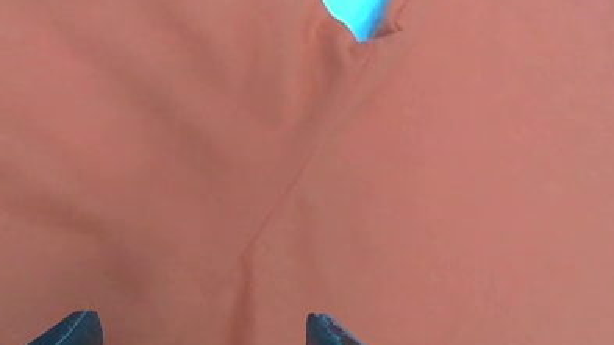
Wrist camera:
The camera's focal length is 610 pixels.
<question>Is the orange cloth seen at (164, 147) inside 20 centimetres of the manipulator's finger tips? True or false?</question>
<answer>True</answer>
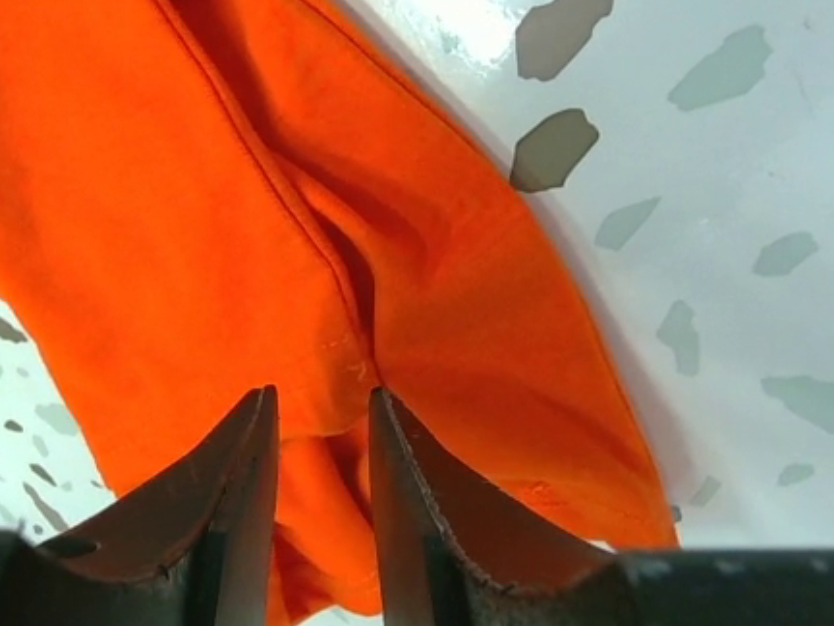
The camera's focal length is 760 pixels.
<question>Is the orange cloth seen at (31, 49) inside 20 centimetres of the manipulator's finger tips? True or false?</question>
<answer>True</answer>
